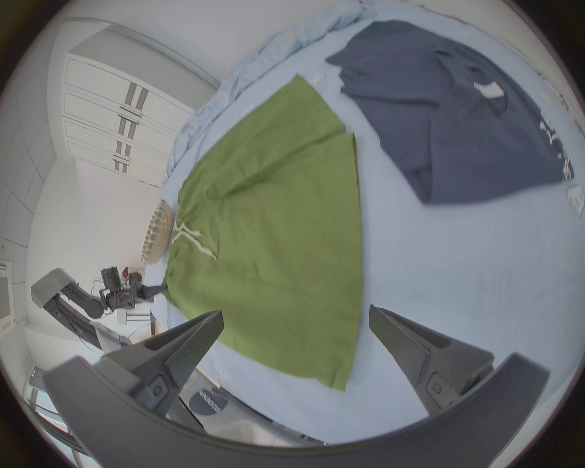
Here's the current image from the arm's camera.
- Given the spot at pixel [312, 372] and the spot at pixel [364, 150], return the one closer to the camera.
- the spot at pixel [312, 372]
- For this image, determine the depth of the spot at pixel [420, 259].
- approx. 103 mm
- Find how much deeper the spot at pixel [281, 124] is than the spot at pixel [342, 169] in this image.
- approx. 63 mm
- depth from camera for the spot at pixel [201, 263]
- approx. 283 mm
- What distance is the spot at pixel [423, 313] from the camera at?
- approx. 92 mm
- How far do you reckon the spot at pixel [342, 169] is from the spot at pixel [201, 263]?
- approx. 292 mm
